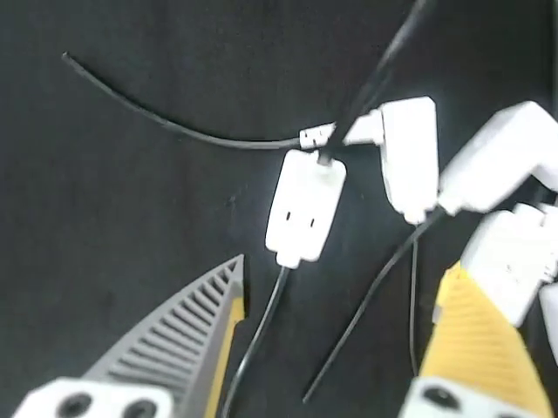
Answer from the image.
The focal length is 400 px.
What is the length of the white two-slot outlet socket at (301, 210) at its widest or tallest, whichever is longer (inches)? 2.2
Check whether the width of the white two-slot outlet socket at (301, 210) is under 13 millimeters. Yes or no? no
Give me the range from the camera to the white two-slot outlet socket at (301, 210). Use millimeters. 183
